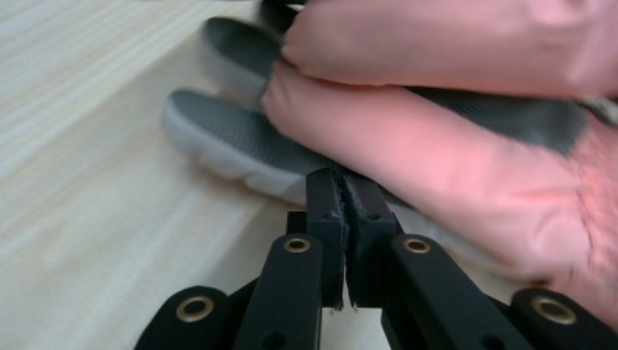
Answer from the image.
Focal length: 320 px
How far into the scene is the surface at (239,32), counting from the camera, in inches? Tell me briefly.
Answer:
Along the camera's viewing axis, the surface at (239,32) is 4.5 in out.
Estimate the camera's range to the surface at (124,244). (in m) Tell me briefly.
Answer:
From the lens, the surface at (124,244) is about 0.115 m away.
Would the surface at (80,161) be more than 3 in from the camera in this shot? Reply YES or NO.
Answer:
YES
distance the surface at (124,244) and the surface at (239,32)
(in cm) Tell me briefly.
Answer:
The 3D distance between the surface at (124,244) and the surface at (239,32) comes to 8.8 cm.
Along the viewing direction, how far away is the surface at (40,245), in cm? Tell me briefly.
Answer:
Seen from the camera, the surface at (40,245) lies at a depth of 11.2 cm.
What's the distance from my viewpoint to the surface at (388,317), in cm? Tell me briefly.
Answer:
Along the camera's viewing axis, the surface at (388,317) is 7.4 cm out.
